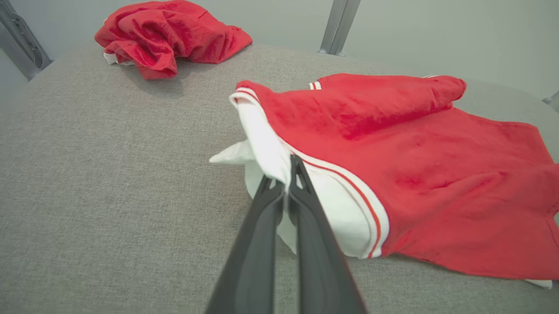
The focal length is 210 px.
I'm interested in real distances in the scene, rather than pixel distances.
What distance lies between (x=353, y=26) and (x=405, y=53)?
8.39 inches

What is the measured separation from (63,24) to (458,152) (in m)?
1.07

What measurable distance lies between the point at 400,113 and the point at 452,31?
2.183ft

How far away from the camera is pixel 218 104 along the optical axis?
27.3 centimetres

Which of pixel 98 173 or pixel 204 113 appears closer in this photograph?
pixel 98 173

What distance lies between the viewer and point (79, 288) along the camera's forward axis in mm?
151

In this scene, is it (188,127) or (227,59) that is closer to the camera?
(188,127)

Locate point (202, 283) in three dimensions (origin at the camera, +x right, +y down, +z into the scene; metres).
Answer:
(-0.061, 0.105, 0.166)

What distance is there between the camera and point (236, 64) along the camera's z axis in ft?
1.11

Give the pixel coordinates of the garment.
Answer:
(350,143)

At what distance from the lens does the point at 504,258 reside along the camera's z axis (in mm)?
207

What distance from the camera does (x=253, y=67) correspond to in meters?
0.34

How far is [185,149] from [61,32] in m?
0.84

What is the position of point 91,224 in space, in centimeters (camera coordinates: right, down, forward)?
(-16.0, 6.3, 17.5)

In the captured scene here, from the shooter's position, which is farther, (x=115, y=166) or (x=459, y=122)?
(x=459, y=122)

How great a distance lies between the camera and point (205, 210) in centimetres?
19.4

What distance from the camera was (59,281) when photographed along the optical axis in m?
0.15

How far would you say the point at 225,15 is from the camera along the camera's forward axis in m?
0.62
